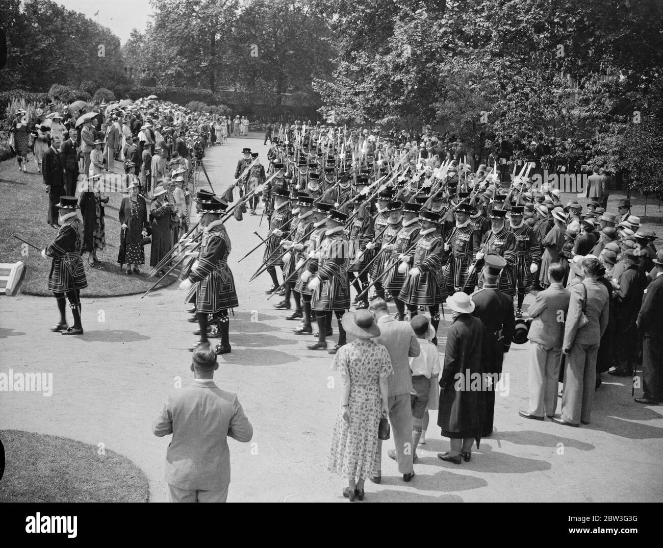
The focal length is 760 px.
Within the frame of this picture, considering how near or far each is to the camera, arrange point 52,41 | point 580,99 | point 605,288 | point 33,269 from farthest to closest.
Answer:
point 52,41
point 580,99
point 33,269
point 605,288

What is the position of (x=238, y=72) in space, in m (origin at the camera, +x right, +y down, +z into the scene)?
(-6.43, -13.94, 52.56)

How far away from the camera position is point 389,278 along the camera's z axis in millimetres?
12750

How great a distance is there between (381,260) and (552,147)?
15.4 metres

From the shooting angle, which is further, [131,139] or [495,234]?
[131,139]

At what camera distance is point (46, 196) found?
1942 cm

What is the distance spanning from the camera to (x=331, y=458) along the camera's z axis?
720 cm

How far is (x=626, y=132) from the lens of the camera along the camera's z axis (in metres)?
20.4

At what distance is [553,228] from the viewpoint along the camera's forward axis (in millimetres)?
14641

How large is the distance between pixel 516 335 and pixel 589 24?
54.2 ft

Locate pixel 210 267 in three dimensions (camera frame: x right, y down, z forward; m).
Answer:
(-1.73, -0.09, 10.93)

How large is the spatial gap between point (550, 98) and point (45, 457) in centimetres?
2125

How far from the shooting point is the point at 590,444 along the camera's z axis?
8859mm

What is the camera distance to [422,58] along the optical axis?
31500mm

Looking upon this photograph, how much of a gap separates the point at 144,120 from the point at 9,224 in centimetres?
1277

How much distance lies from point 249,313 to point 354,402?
681cm

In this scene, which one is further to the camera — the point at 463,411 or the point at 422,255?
the point at 422,255

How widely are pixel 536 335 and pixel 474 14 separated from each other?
2336 centimetres

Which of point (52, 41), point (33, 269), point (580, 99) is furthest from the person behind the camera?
point (52, 41)

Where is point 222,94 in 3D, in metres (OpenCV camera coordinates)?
(-8.16, -13.41, 56.75)

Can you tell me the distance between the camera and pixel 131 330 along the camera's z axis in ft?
39.5

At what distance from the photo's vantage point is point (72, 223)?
11500 millimetres

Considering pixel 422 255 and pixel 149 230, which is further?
pixel 149 230
